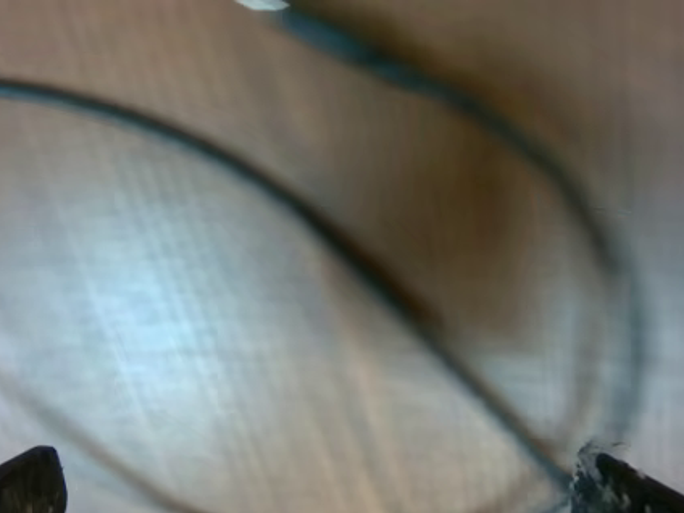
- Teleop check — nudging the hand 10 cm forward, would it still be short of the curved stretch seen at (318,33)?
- No
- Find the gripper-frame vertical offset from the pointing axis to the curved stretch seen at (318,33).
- Up 7.3 cm
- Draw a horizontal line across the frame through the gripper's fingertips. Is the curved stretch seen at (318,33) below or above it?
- Above
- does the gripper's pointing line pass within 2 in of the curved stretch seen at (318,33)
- No
